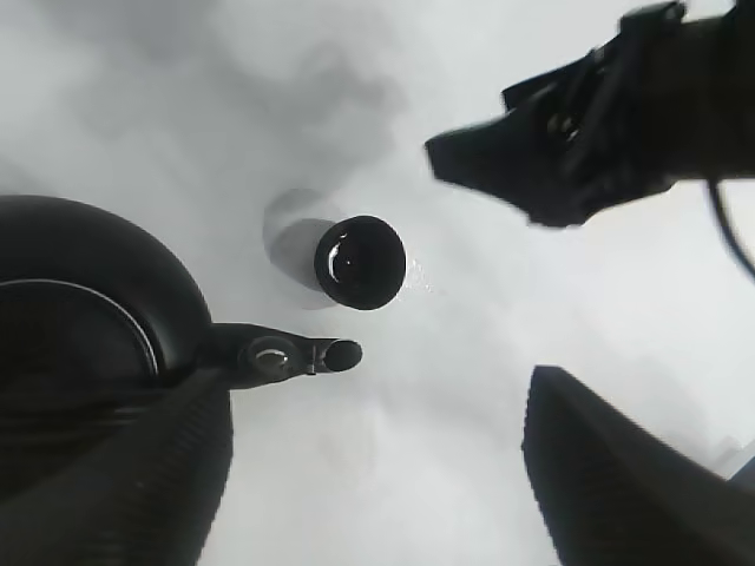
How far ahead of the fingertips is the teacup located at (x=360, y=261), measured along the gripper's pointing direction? Roughly 21.2 cm
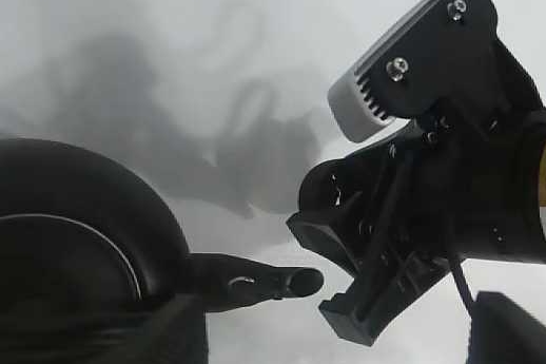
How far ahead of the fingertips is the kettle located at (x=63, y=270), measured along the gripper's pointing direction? Roughly 7.3 cm
